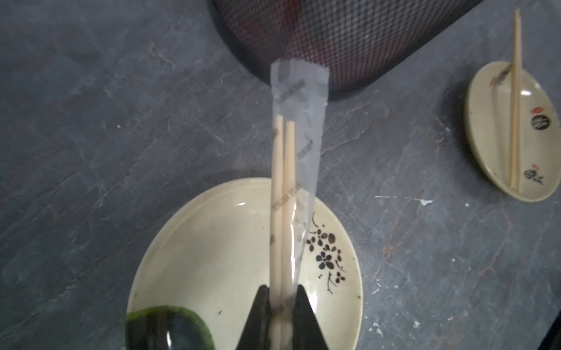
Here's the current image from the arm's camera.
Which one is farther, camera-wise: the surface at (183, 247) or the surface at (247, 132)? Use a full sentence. Given the surface at (183, 247) and the surface at (247, 132), the farther one from the lens is the surface at (247, 132).
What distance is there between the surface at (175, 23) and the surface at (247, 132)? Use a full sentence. A straight line from the surface at (175, 23) to the surface at (247, 132) would be 99 millimetres long.
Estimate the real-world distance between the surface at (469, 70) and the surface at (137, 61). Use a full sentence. The distance from the surface at (469, 70) to the surface at (137, 61) is 353 millimetres.
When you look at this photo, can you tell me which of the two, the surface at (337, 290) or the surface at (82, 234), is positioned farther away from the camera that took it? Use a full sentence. Between the surface at (337, 290) and the surface at (82, 234), the one lying at greater depth is the surface at (337, 290).
